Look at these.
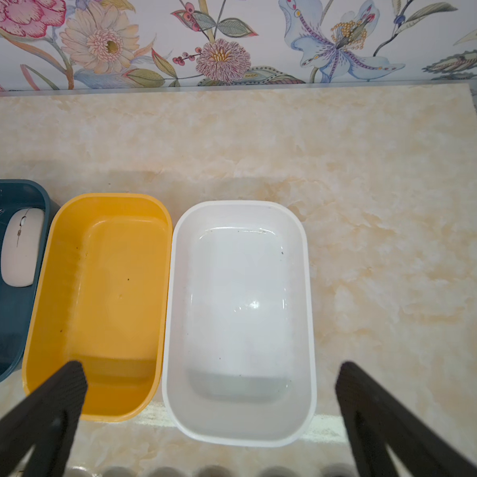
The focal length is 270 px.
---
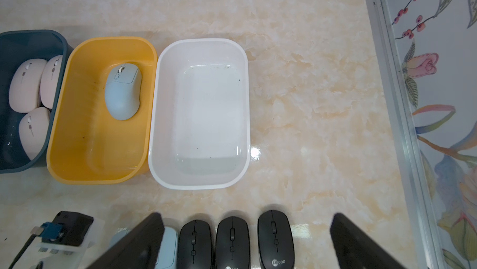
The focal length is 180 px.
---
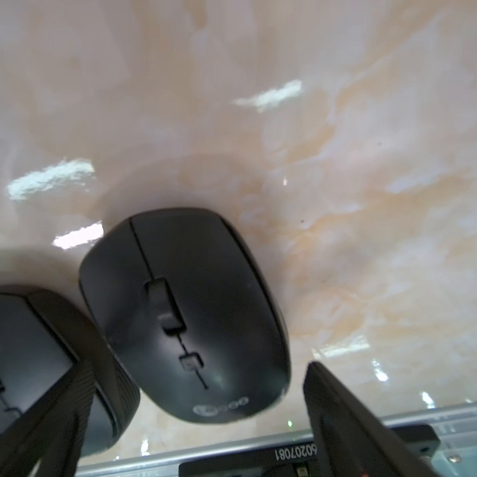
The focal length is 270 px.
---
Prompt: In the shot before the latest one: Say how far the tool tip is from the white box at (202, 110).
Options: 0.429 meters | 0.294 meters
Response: 0.294 meters

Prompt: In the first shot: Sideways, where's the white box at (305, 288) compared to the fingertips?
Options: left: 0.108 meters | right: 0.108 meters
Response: right: 0.108 meters

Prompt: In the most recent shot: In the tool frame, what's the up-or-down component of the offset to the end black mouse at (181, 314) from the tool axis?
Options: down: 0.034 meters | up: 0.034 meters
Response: up: 0.034 meters

